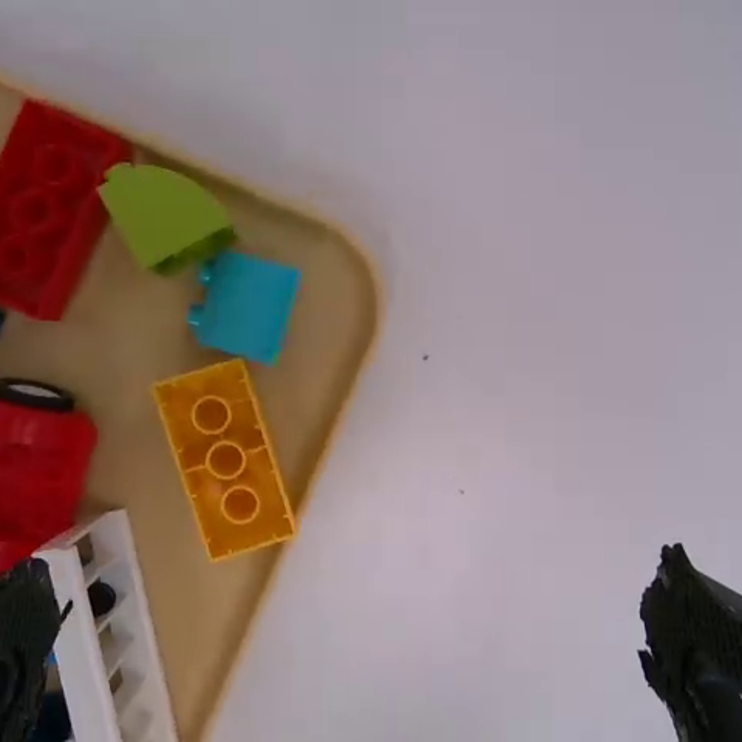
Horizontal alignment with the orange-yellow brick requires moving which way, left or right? Easy: left.
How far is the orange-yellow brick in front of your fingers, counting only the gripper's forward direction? 105 mm from the fingertips.
